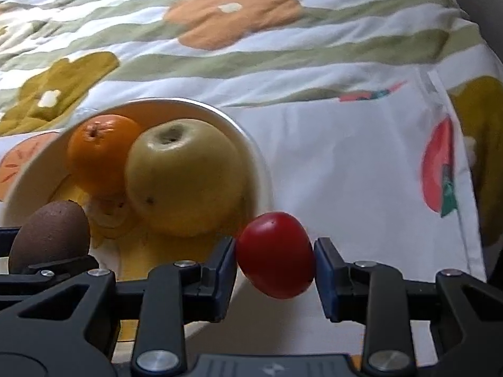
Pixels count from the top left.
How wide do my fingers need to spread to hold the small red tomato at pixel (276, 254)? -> Something like 2.6 cm.
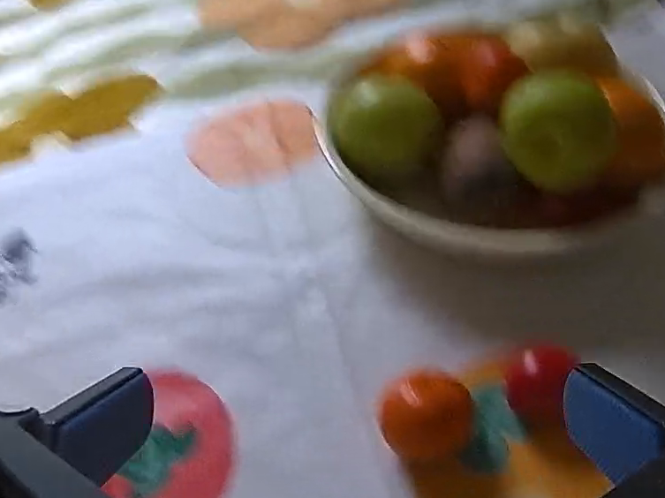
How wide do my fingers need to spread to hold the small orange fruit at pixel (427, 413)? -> Something like 3.6 cm.
